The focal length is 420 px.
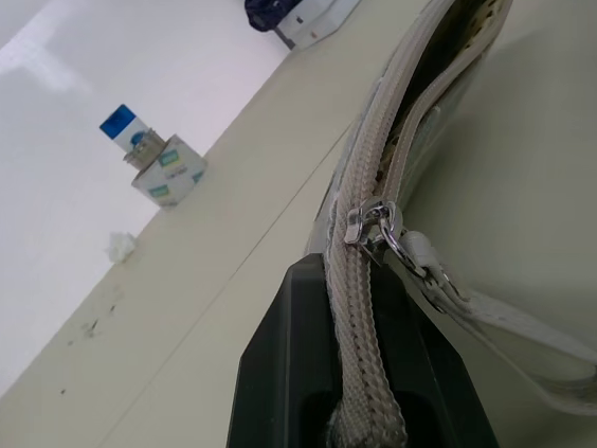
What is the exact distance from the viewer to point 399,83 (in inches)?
3.78

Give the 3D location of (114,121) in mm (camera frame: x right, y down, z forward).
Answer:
(-232, -130, 527)

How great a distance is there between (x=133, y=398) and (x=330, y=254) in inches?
10.30

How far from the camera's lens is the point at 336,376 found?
0.06 metres

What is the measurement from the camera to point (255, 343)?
67 mm

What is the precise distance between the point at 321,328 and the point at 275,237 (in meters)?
0.22

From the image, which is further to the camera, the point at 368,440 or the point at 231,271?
the point at 231,271

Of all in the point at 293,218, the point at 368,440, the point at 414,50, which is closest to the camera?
the point at 368,440

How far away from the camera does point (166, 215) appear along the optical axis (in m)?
0.57

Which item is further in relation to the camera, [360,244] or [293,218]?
[293,218]

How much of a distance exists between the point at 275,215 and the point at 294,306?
243 mm

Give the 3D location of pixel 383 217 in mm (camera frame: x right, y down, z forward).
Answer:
(15, -1, 75)

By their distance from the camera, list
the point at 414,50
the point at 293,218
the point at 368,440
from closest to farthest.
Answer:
the point at 368,440 → the point at 414,50 → the point at 293,218

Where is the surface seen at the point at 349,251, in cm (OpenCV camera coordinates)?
(0.9, 0.5, 7.3)

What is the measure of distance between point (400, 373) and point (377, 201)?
0.102 feet

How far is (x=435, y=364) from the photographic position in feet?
0.20

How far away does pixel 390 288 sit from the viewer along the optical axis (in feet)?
0.23

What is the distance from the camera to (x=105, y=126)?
525 mm

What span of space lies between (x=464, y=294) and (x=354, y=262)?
2.3 centimetres

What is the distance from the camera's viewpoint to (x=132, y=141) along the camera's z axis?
21.00 inches

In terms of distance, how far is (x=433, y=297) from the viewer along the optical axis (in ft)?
0.25

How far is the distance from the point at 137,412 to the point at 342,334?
25.0 cm

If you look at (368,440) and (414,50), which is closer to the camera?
(368,440)
